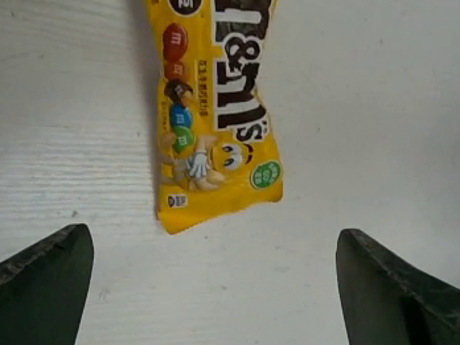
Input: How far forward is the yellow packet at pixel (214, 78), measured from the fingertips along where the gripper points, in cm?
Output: About 8.3 centimetres.
